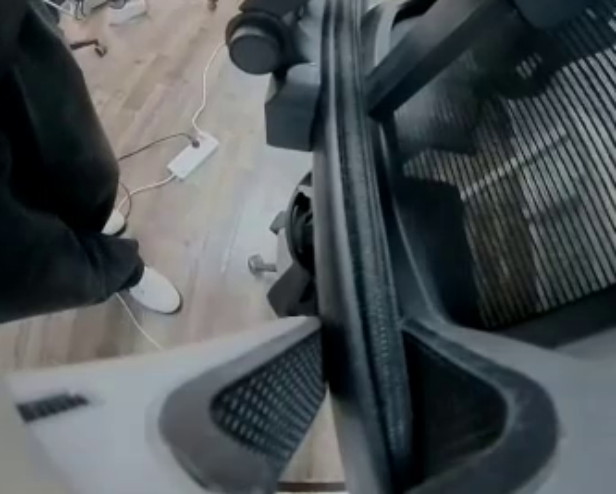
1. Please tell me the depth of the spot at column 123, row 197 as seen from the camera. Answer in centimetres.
approx. 105.0 centimetres
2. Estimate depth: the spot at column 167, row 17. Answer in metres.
approx. 1.262 metres
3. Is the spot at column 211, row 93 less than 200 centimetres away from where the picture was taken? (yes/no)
yes
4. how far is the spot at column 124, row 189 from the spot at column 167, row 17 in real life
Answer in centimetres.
approx. 108.4 centimetres
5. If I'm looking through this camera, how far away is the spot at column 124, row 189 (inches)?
approx. 41.6 inches
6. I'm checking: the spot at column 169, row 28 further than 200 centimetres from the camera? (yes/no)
no
